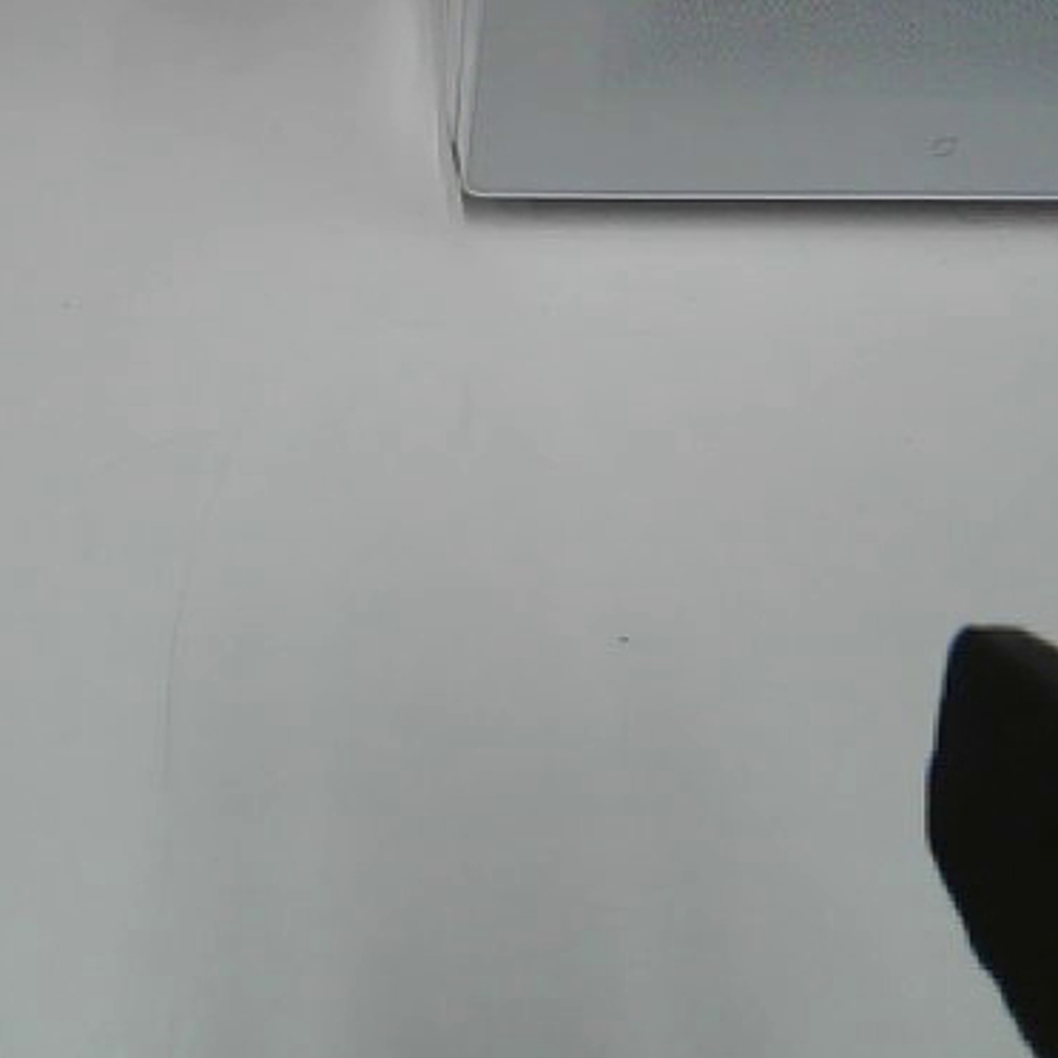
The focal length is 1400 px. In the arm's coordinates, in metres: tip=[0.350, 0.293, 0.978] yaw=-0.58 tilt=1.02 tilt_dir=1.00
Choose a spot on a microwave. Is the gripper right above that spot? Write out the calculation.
Microwave: pixel (885, 9)
Spot straight below the gripper: below the image
Gap right in the image ≈ 0.168 m
Gap up in the image ≈ 0.360 m
Image right, in the arm's axes = (cos(yaw), sin(yaw)) = (cos(-0.58), sin(-0.58)) = (0.836, -0.548)
Image up, in the arm's axes = (-sin(yaw), cos(yaw)) = (0.548, 0.836)
Move = gap right * image right + gap up * image up = 0.168 * (0.836, -0.548) + 0.360 * (0.548, 0.836) = (0.338, 0.209) m
Target = tip + move = (0.350, 0.293) + (0.338, 0.209) = (0.688, 0.502) m
Length of the move = sqrt(0.338^2 + 0.209^2) = 0.397 m
Lined up (within 0.02 m)? 0.397 >= 0.02, so no
